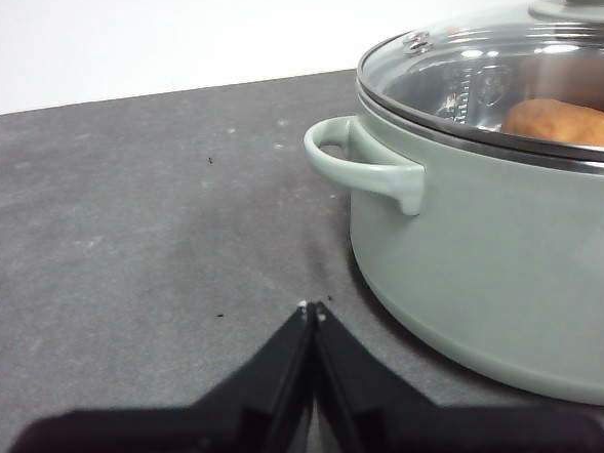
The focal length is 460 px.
What's the depth to the point at x=163, y=4? Report lengths in centimetres.
Around 66 cm

Which is farther away in this picture, the point at x=58, y=77 or the point at x=7, y=216?
The point at x=58, y=77

Check if the point at x=29, y=225 is closer to camera than the point at pixel x=567, y=125.
No

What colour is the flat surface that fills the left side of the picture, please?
The surface is dark grey.

Figure out whether the point at x=383, y=383 or the point at x=250, y=204 is nearer the camera.
The point at x=383, y=383

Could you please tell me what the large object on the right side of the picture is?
It is a cooking pot with a clear lid.

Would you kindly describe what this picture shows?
A pale green pot with a glass lid and an orange-brown item inside stands on a dark grey surface, with dark gripper fingers at the bottom of the view.

